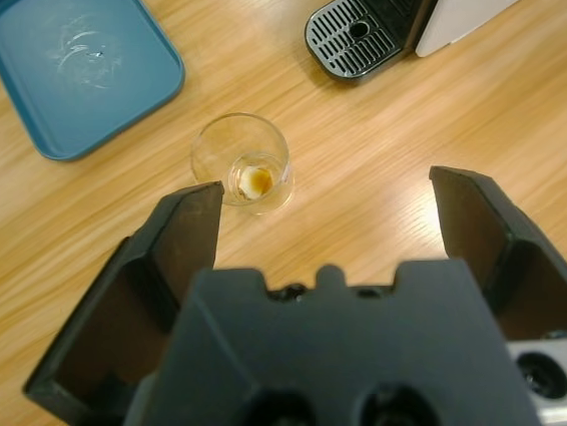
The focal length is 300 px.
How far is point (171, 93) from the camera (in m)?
0.301
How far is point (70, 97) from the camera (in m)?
0.308
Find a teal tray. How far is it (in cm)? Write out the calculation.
Position in the image: (80, 50)
Endpoints: (9, 94), (143, 6)
Apparent size = sqrt((143 - 9)^2 + (94 - 6)^2) = 160 px
Actual size: about 17.0 cm
Distance from the camera = focal length * actual size / apparent size = 300 * 17.0 / 160 = 31.9 cm
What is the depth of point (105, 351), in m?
0.063
